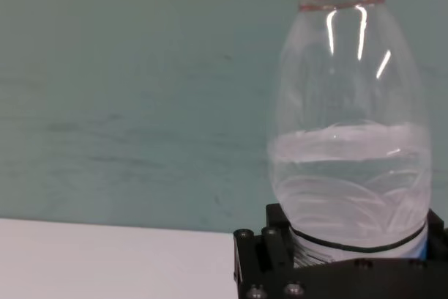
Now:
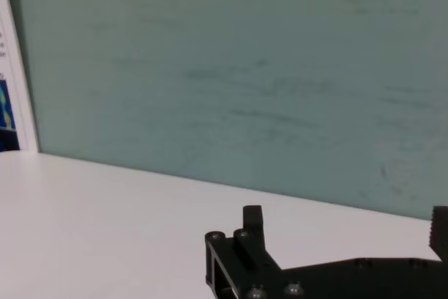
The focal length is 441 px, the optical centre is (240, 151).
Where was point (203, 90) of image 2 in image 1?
[65, 141]
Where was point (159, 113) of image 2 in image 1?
[24, 163]
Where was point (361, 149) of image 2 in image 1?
[201, 183]
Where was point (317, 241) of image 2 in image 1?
[166, 261]
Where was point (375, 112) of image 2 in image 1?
[208, 153]
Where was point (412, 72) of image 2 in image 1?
[231, 122]
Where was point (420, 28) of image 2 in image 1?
[232, 90]
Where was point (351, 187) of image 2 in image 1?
[196, 215]
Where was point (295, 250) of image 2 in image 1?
[146, 270]
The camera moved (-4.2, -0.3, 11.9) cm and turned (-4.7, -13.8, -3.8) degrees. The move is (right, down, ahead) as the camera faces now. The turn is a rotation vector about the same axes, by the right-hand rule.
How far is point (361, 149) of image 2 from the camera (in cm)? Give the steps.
Same point in image 1: (201, 183)
Lens distortion: small
Without the rotation = (201, 183) rotated by (4.7, 13.8, 3.8) degrees = (307, 148)
Shift in x = 307 - 361 = -54 px
Pixels from centre = 307 - 240 = 67 px
Depth = (focal length × move right - pixels from centre × move ahead) / shift = (441 × (-4.2) - 67 × 11.9) / (-54) = (-1852.2 - 797.3) / (-54) = -2649.5 / (-54) = 49.1 cm
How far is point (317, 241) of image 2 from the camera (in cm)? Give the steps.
Same point in image 1: (166, 261)
Lens distortion: small
Without the rotation = (166, 261) rotated by (4.7, 13.8, 3.8) degrees = (268, 221)
Shift in x = 268 - 317 = -49 px
Pixels from centre = 268 - 240 = 28 px
Depth = (focal length × move right - pixels from centre × move ahead) / shift = (441 × (-4.2) - 28 × 11.9) / (-49) = (-1852.2 - 333.2) / (-49) = -2185.4 / (-49) = 44.6 cm
